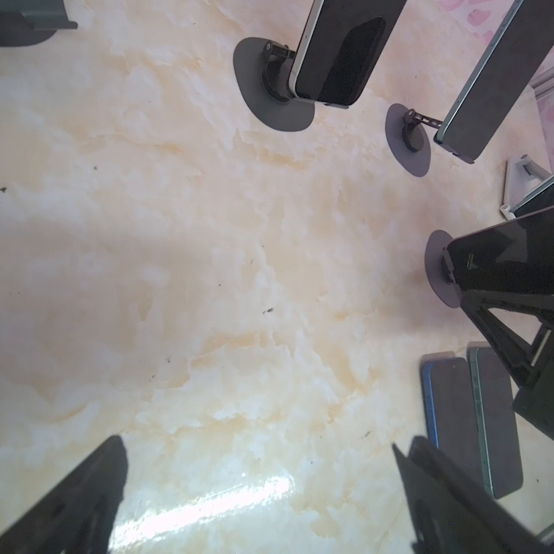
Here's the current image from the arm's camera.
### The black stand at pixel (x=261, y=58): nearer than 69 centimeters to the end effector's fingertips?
Yes.

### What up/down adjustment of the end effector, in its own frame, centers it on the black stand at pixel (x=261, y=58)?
Up by 12.6 centimeters.

